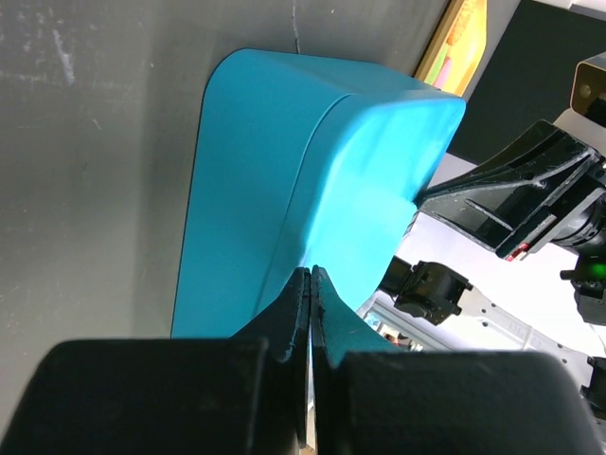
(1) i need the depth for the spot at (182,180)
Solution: Its depth is about 6.4 in.
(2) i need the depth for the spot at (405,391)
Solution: Its depth is about 1.2 in.
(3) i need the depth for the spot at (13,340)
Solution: Its depth is about 5.1 in.
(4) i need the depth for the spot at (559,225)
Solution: Its depth is about 11.0 in.
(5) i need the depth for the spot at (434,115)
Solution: Its depth is about 8.1 in.
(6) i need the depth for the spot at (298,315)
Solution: Its depth is about 3.7 in.
